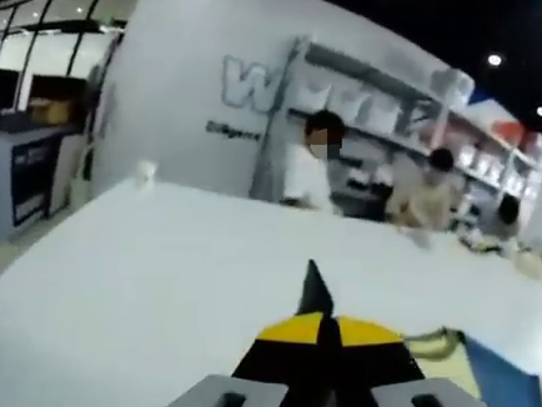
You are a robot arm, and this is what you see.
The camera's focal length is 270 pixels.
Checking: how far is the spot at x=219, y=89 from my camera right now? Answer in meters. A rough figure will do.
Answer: I'd estimate 2.40 m.
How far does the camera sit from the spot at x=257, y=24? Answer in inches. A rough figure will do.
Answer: The depth is 87 in.
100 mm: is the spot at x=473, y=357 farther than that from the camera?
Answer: yes
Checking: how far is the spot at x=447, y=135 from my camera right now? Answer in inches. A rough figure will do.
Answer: The depth is 110 in.
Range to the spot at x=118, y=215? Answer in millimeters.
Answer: The camera is 583 mm from the spot at x=118, y=215.
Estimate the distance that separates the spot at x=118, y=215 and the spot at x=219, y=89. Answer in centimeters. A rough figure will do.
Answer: Approximately 214 cm.
